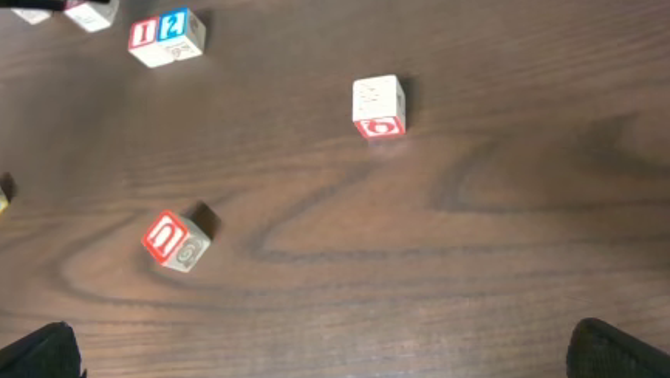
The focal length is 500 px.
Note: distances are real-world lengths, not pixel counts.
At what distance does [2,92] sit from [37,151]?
0.109 metres

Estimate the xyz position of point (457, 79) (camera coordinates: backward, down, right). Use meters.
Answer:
(-0.348, -0.075, 0.084)

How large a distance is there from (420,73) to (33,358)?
31.9cm

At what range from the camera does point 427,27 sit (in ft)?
1.211

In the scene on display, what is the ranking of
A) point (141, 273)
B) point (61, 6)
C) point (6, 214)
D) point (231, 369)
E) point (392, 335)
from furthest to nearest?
point (6, 214)
point (61, 6)
point (141, 273)
point (231, 369)
point (392, 335)

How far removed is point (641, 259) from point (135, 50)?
0.407m

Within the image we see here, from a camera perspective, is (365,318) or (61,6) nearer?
(365,318)

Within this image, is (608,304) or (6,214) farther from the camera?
(6,214)

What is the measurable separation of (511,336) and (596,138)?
5.05 inches

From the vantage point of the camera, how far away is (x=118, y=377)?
36.4 cm

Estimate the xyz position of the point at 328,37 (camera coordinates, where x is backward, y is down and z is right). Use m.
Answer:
(-0.397, -0.120, -0.005)

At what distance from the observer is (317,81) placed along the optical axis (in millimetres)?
387

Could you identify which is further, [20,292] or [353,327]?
[20,292]

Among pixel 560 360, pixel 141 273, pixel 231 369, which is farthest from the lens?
pixel 141 273

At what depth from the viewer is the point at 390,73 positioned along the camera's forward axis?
367mm

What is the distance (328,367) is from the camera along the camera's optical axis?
0.315m

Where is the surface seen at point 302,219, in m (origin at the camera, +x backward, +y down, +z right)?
(-0.354, 0.021, -0.023)

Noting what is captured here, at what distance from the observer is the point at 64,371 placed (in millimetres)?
90

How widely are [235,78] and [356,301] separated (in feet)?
0.697

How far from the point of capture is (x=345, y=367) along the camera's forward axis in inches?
12.28

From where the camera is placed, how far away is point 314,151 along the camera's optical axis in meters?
0.368

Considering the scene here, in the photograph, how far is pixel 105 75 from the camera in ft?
1.553

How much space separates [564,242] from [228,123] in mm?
258
